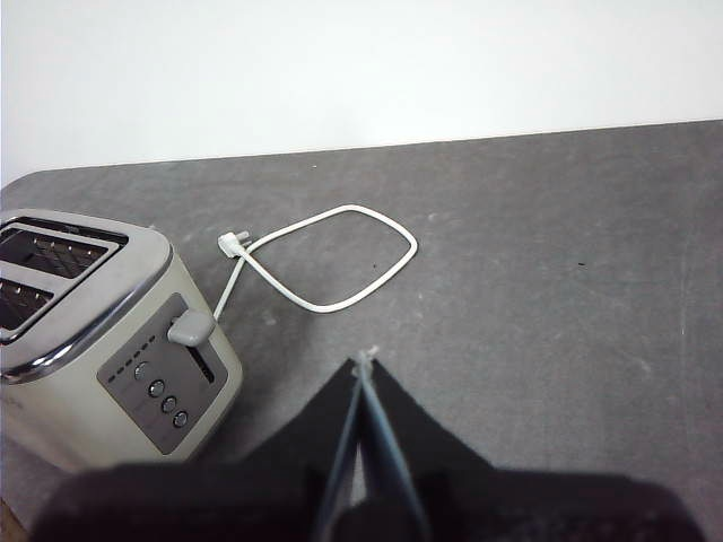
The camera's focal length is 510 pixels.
Q1. Give me the side offset to the cream toaster, measured from the fingertips.
a. 18 cm right
b. 18 cm left
A1. b.

Q2. Estimate how far the grey lever button sits to the left or right of the gripper tips.
a. 13 cm left
b. 13 cm right
A2. a.

Q3. How far forward must the end effector still travel before its fingertips come level with the grey lever button?
a. 47 cm
b. 203 cm
c. 98 cm
d. 23 cm
A3. d.

Q4. How far forward of the tool tip is the cream toaster, along the tool axis?
a. 9 cm
b. 18 cm
c. 39 cm
A4. b.

